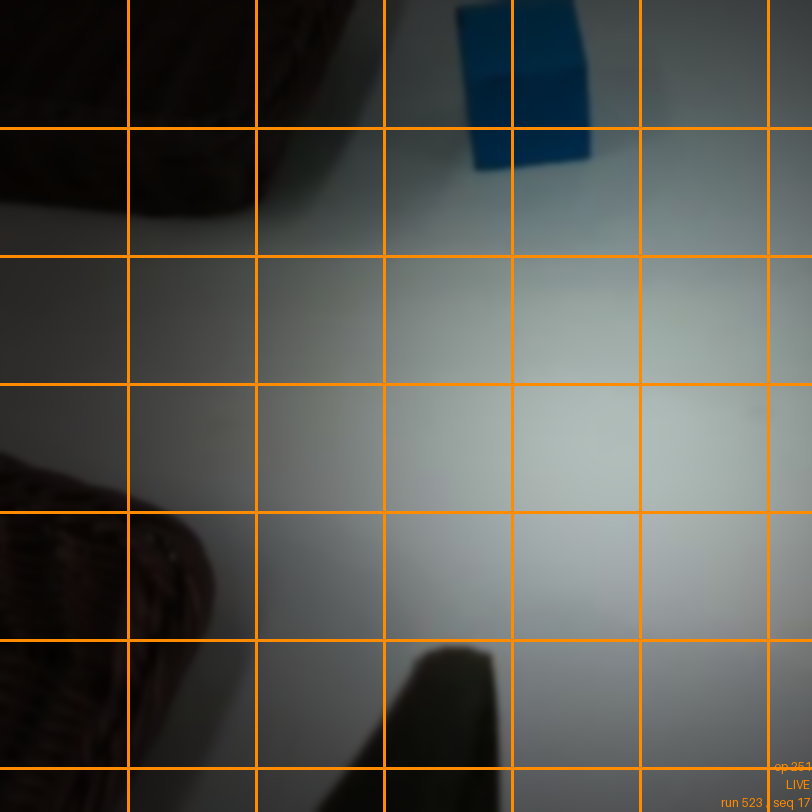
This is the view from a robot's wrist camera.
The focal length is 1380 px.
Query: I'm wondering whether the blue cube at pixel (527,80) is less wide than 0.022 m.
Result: no
